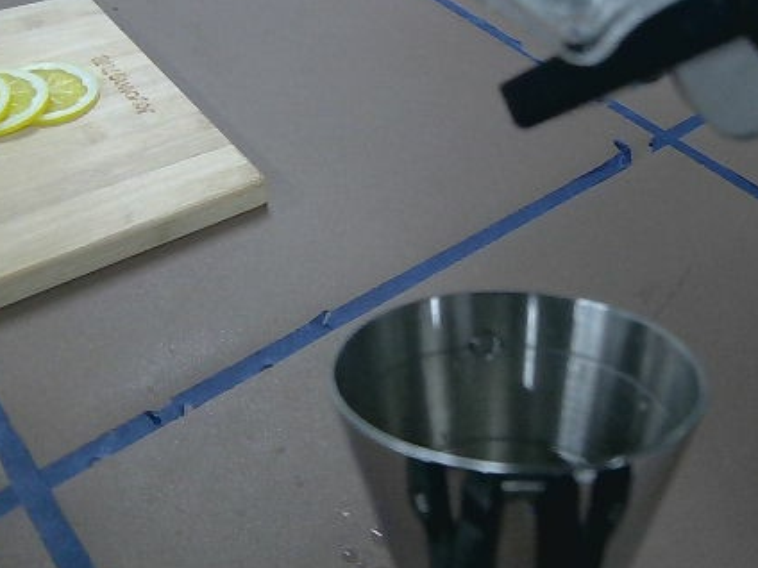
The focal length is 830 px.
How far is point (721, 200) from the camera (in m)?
0.48
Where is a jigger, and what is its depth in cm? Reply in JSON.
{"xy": [522, 422], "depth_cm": 11.8}
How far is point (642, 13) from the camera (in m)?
0.11
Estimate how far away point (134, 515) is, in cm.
30.0
